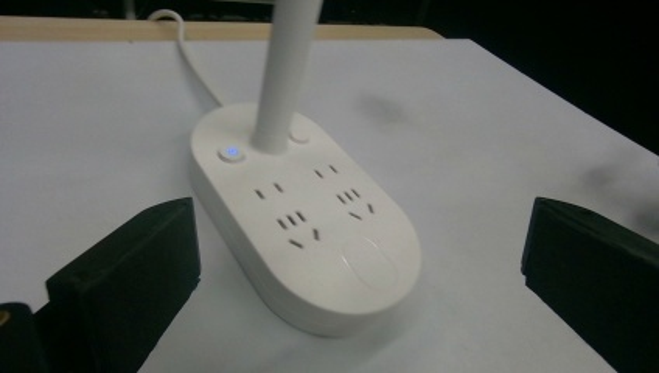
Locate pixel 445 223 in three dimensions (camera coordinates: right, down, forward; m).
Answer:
(0.092, 0.029, 0.269)

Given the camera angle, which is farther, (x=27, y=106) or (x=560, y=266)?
(x=27, y=106)

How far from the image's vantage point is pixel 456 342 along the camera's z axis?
0.653 ft

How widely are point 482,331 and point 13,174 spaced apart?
298 mm

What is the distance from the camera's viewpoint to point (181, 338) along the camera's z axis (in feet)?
0.530

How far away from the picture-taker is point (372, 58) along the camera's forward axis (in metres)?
0.451

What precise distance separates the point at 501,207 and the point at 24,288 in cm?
33.3

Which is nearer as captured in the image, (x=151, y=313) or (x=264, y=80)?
(x=151, y=313)

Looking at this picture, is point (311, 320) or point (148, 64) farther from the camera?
point (148, 64)

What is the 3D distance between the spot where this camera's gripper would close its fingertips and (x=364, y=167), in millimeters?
179

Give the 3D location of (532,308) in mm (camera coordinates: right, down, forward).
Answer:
(141, 84, 232)

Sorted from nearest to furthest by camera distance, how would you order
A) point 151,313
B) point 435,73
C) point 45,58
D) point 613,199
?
point 151,313
point 45,58
point 613,199
point 435,73

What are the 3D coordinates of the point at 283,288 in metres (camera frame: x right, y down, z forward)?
(-0.022, 0.049, 0.162)

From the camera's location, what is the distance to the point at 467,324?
0.210m

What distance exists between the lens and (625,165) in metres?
0.435

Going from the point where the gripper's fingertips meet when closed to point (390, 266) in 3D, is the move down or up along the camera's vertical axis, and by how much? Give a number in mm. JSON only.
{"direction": "down", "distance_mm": 36}

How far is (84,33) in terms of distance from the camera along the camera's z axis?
13.87 inches

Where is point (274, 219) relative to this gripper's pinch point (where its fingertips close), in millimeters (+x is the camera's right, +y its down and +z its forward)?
(-40, 11, 73)

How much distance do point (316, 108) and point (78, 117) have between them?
19.2 cm

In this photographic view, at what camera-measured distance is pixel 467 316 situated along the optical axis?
21.4 centimetres

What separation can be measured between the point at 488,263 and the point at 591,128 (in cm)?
38.7

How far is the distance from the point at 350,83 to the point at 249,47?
121 mm

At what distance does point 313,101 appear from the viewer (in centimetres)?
33.8

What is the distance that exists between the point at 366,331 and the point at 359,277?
0.038m

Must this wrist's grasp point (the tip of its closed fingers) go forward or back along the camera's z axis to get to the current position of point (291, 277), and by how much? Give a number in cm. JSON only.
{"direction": "forward", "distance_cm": 5.2}

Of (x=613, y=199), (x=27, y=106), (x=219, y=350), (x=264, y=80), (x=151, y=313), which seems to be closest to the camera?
(x=151, y=313)

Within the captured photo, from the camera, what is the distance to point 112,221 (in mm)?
193
